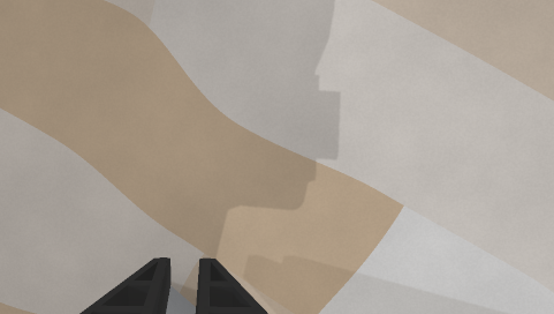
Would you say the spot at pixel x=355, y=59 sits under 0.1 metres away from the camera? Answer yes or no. No.
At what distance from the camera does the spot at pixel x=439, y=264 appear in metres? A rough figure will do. Maybe 0.18 metres.
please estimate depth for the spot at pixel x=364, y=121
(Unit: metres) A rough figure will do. Somewhere near 0.18 metres.
